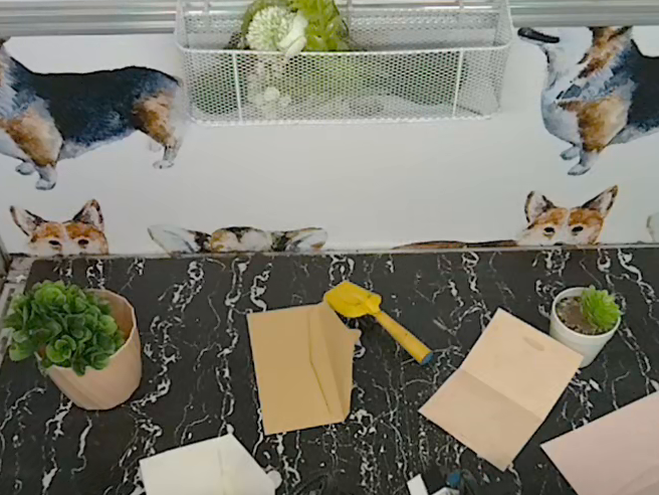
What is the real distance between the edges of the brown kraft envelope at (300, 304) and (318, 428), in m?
0.205
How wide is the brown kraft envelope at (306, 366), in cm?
14.8
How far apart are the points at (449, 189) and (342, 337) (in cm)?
31.2
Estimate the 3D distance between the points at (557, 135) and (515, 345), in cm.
32.3
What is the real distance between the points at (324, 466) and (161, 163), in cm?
52.0
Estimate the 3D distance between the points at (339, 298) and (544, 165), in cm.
37.4
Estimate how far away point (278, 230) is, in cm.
124.7
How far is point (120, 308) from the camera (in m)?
1.031
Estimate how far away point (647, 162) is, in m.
1.152
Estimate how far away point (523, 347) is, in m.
1.077
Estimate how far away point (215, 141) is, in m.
1.120
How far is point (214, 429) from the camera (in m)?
1.029
